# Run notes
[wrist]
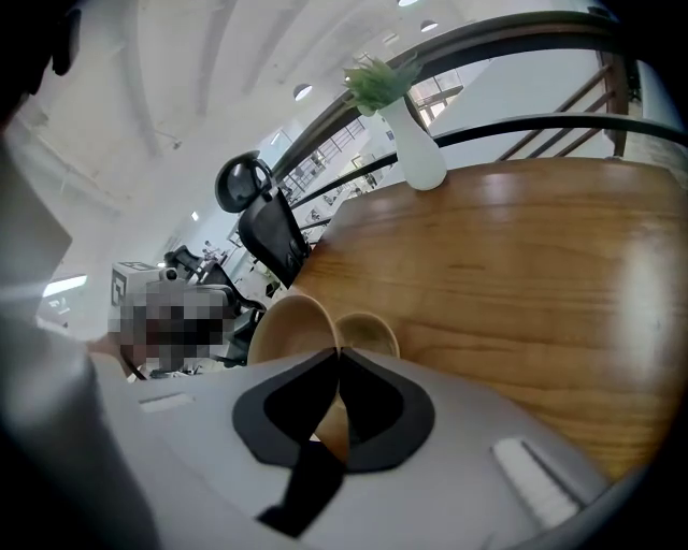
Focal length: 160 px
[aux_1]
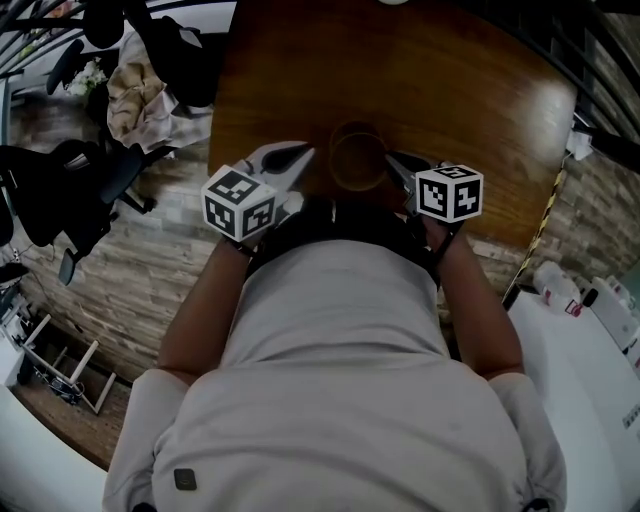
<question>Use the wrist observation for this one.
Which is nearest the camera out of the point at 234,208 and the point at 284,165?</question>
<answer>The point at 234,208.</answer>
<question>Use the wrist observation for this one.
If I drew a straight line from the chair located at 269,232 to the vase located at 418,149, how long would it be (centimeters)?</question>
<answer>55.4 centimetres.</answer>
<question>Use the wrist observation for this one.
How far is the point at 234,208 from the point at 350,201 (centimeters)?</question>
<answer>41.7 centimetres.</answer>
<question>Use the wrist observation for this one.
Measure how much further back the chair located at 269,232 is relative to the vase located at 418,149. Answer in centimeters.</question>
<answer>31.7 centimetres.</answer>
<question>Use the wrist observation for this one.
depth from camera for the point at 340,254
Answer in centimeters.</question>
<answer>43.0 centimetres.</answer>
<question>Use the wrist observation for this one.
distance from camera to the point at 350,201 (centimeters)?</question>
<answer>58.2 centimetres.</answer>
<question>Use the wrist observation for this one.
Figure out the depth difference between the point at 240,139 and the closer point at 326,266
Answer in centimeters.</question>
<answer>288.8 centimetres.</answer>
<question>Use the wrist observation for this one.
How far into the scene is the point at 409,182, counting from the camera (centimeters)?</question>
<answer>34.3 centimetres.</answer>
